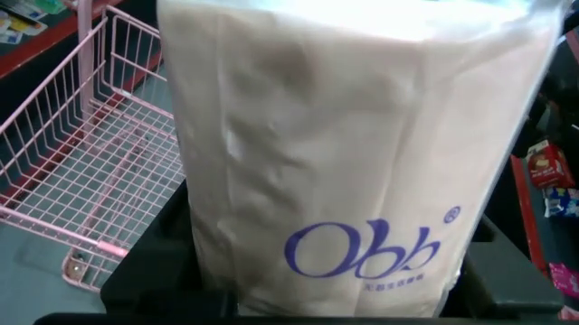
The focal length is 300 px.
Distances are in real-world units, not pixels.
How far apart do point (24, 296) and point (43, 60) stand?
730 mm

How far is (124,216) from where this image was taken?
1134 millimetres

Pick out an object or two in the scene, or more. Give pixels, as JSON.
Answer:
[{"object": "cream plastic-wrapped soft pack", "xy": [343, 135]}]

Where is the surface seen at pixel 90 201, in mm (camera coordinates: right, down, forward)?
(-734, 140, 1120)

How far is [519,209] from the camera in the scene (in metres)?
1.152

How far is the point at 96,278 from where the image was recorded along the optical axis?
983 mm

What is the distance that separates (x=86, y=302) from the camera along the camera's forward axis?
0.985 metres

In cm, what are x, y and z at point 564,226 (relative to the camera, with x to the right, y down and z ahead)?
(104.6, 23.2, 112.4)

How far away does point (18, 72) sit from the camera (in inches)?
32.44

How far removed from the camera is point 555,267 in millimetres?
1014

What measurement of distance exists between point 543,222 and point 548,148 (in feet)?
1.007

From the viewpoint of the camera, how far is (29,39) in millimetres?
827

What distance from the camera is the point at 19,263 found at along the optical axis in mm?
976
